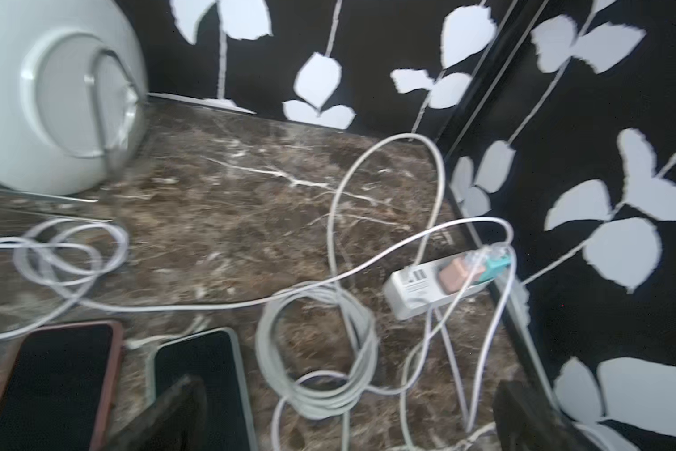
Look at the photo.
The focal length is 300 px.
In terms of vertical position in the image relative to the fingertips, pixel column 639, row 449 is further down.
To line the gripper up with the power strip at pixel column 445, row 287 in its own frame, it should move 12.1 centimetres to the right and 15.0 centimetres down.
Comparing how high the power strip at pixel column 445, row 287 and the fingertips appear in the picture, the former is higher.
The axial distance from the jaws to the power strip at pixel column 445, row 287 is 23.6 centimetres.
